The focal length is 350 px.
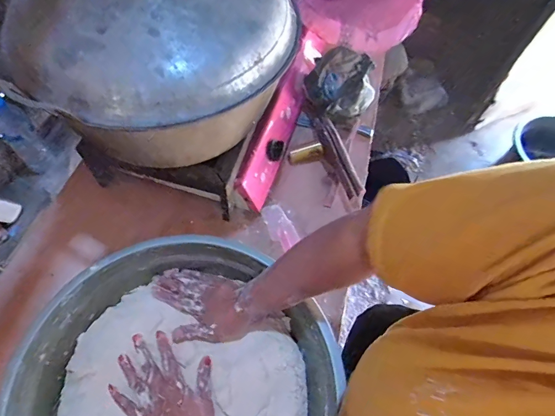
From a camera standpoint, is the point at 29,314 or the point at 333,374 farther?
the point at 29,314

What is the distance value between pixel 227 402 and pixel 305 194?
463 mm

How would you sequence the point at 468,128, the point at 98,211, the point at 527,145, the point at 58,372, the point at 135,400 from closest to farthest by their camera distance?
the point at 135,400
the point at 58,372
the point at 98,211
the point at 527,145
the point at 468,128

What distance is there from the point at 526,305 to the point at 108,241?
2.320 feet

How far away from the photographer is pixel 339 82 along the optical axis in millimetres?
872

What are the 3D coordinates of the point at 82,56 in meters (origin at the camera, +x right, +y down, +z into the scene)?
(-0.256, -0.200, 0.443)

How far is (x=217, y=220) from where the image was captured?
0.75m

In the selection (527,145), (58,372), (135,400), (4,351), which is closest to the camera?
(135,400)

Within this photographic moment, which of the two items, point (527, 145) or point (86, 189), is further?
point (527, 145)

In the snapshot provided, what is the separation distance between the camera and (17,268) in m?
0.67

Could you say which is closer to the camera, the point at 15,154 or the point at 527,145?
the point at 15,154

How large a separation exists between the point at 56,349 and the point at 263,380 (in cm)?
29.8

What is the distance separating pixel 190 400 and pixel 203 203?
41.3cm

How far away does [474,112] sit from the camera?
2158 millimetres

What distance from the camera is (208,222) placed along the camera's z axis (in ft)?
2.46

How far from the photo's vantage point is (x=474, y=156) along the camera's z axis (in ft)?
6.60

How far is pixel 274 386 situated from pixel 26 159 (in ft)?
2.60

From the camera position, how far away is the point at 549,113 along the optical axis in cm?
216.2

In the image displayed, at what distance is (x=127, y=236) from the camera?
2.371 feet

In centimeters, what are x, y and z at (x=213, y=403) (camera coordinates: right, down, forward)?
(-8.7, 26.2, 46.5)

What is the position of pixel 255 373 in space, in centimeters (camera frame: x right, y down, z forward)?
(-3.2, 23.6, 50.1)

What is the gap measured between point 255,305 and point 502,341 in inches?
13.26

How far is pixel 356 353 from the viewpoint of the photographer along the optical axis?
1.848ft
